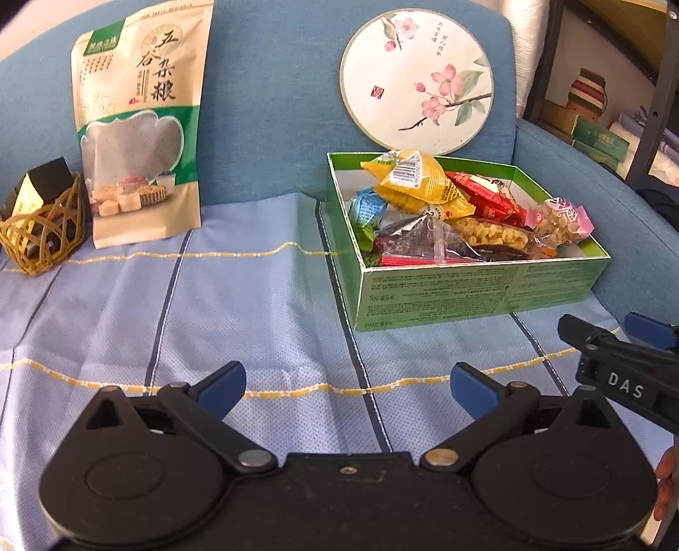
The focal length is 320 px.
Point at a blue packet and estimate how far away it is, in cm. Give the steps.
Position in the image: (366, 207)
Endpoints: (348, 213), (379, 225)
Size in pixels = √((379 − 348)² + (225 − 213)²) = 33 px
Actual size ≈ 2.9 cm
Depth = focal length × actual size ÷ size in pixels = 320 × 2.9 ÷ 33 = 28.1 cm
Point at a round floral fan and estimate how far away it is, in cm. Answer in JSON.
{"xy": [418, 83], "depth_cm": 31.9}
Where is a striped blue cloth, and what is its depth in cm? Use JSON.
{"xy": [262, 322], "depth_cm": 24.6}
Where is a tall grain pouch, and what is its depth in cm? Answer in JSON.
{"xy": [140, 126], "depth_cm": 24.4}
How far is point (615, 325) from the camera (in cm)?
26.1
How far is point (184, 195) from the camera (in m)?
0.31
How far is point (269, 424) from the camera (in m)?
0.18
